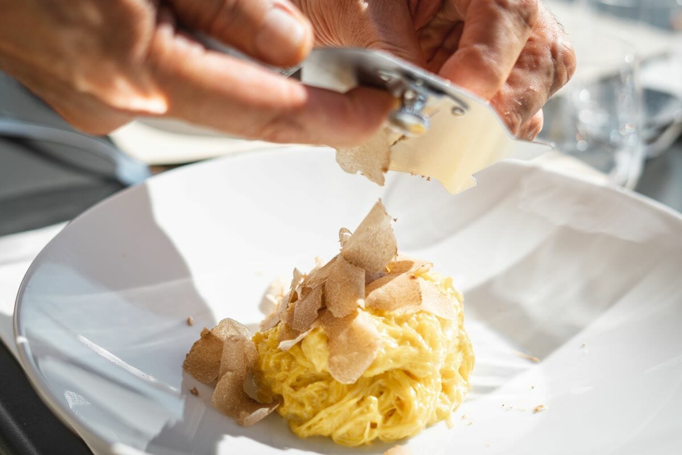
A gripper closing on the truffle shaving at pixel 236,378 needs an opening of about 1.1 in.
The width across the slicer screw at pixel 410,114 works out to 0.5 in.
To fit around the drinking glass at pixel 600,108, the fingers should spread 2.6 in.
From where the picture was taken, the drinking glass at pixel 600,108 is about 28.1 in away.
In real life, the yellow pasta at pixel 382,389 is about 3.7 in long.
From the camera's viewpoint, the farther of the slicer screw at pixel 410,114 and the truffle shaving at pixel 236,378 is the truffle shaving.
The length of the truffle shaving at pixel 236,378 is about 1.8 in.
